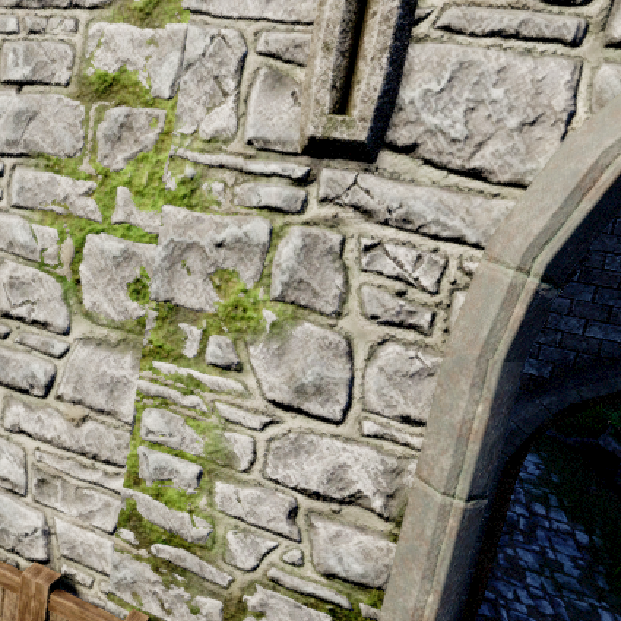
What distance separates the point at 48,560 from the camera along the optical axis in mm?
4280

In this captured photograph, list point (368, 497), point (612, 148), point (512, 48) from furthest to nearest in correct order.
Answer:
point (368, 497) → point (512, 48) → point (612, 148)

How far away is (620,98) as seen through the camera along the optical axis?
9.27ft

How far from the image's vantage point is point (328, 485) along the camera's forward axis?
3589 mm

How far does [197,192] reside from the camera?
3.48 m

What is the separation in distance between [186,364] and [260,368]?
628 mm

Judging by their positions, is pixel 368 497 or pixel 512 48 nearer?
pixel 512 48

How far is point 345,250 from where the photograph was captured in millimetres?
3326

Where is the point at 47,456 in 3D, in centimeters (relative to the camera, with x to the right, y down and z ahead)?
(-244, 135, 413)

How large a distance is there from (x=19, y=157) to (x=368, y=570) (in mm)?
4410

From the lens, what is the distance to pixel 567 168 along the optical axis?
2.85 meters

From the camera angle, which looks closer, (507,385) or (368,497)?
(507,385)

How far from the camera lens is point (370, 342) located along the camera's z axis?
3.38 metres

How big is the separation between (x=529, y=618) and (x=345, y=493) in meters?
5.15

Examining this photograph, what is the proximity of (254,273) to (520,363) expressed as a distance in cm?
186

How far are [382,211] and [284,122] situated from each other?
37.2 inches

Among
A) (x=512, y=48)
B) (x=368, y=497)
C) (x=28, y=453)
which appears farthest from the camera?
(x=28, y=453)

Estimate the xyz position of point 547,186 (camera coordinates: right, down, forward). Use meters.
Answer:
(1.37, -0.74, 2.91)

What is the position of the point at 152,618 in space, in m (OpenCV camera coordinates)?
(-1.40, 2.69, 4.07)

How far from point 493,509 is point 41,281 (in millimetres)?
5634

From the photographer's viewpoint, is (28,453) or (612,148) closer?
(612,148)

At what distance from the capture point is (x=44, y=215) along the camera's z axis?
3.80m

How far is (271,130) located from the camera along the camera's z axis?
10.9 feet
